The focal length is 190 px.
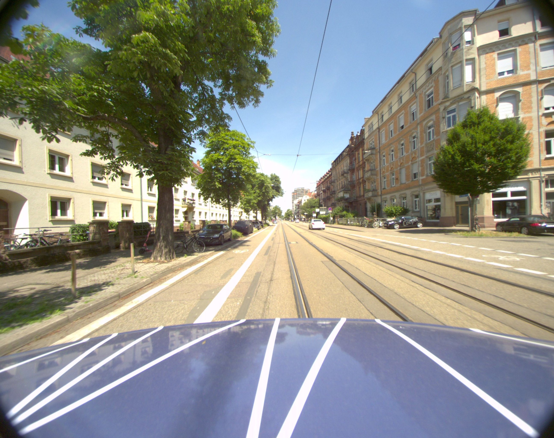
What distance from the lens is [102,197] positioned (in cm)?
1596

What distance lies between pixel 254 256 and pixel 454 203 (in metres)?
22.3

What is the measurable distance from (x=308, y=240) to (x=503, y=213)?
22.8 m

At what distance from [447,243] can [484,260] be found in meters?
4.73

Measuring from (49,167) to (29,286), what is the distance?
11915mm

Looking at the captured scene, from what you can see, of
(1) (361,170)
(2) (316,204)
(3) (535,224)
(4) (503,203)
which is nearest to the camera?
(3) (535,224)

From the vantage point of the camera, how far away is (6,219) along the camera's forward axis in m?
10.9

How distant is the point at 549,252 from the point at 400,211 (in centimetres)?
1638

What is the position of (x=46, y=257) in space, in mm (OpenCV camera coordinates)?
(-8506, 1347, 7148)

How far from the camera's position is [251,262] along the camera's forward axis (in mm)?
7765

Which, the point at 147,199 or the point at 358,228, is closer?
the point at 147,199

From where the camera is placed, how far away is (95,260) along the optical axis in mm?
8630

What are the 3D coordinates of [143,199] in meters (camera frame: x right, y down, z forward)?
(-14.38, -2.36, 20.76)

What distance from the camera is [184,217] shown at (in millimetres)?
29299

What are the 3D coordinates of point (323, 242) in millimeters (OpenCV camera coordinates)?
(2985, 1389, 12790)

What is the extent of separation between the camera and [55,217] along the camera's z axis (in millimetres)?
13268

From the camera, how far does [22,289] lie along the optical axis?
16.4 feet

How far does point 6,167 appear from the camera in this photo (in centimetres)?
1045

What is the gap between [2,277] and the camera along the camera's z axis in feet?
19.5

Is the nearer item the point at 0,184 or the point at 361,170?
the point at 0,184

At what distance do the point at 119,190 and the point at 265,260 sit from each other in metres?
17.5

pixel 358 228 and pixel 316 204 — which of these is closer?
pixel 358 228

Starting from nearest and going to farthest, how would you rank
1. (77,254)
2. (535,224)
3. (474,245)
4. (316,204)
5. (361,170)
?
(77,254) < (474,245) < (535,224) < (361,170) < (316,204)
